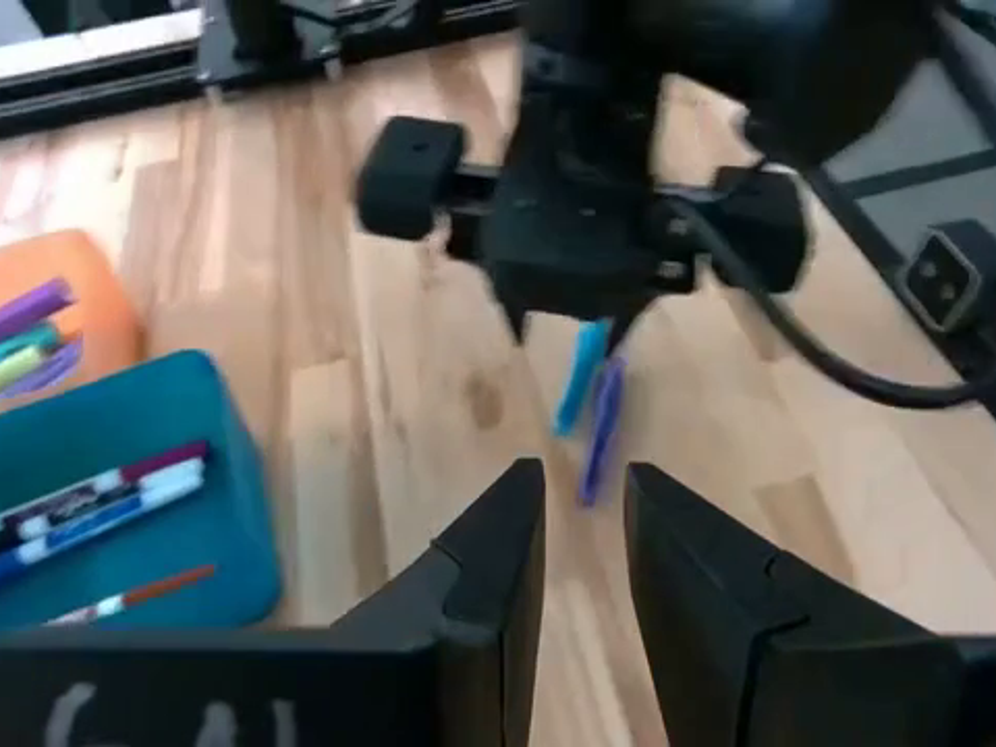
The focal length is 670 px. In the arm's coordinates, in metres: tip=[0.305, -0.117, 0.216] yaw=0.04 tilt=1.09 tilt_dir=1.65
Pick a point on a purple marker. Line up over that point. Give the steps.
Purple marker: at (15, 318)
Going straight down, the gripper lands: below the picture
Error right in the picture ≈ -0.339 m
Error up in the picture ≈ 0.241 m
Picture right, in the arm's axes = (cos(yaw), sin(yaw)) = (cos(0.04), sin(0.04)) = (0.999, 0.040)
Picture up, in the arm's axes = (-sin(yaw), cos(yaw)) = (-0.040, 0.999)
Move = error right · picture right + error up · picture up = -0.339 · (0.999, 0.040) + 0.241 · (-0.040, 0.999) = (-0.348, 0.227) m
New position = tip + move = (0.305, -0.117) + (-0.348, 0.227) = (-0.043, 0.110) m
Length of the move = √((-0.348)² + 0.227²) = 0.415 m
Lined up to begin with (within 0.02 m)? 0.415 ≥ 0.02, so no
